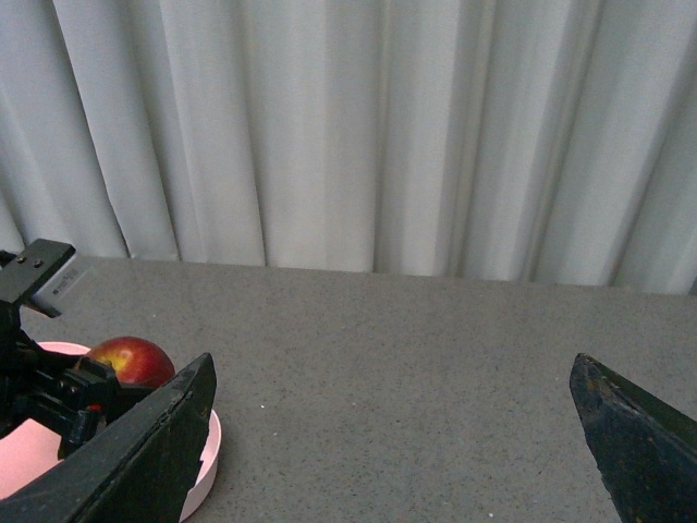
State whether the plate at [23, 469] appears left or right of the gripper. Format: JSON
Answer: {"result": "left"}
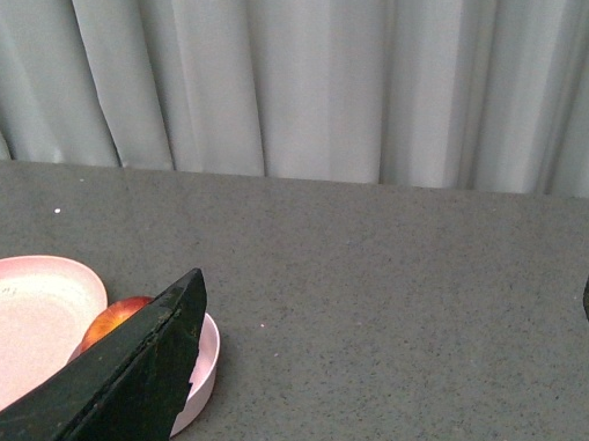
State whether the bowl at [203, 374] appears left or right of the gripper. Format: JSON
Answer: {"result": "left"}
